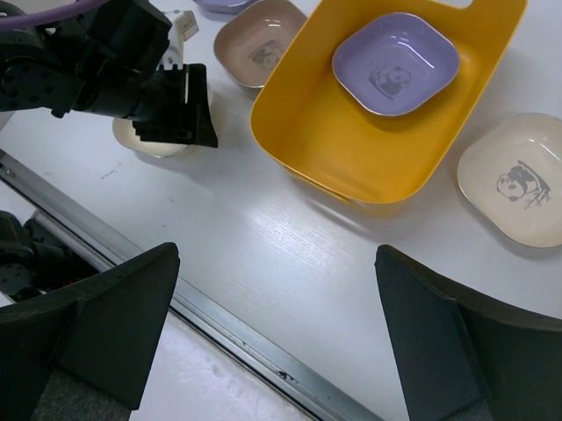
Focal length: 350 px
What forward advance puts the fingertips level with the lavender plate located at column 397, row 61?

Approx. 15.0 inches.

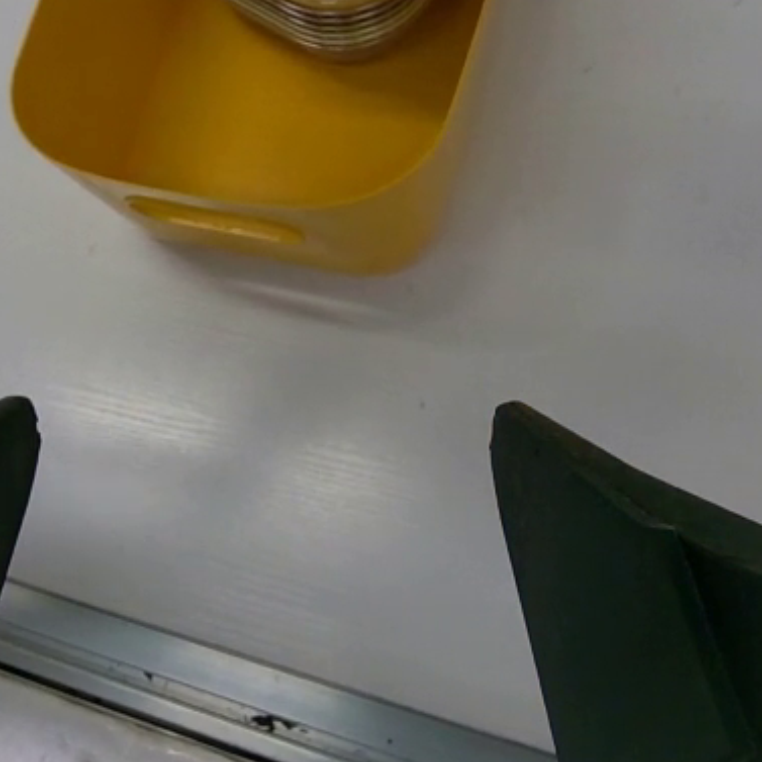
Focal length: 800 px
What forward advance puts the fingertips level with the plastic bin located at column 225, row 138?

Approx. 11.8 inches.

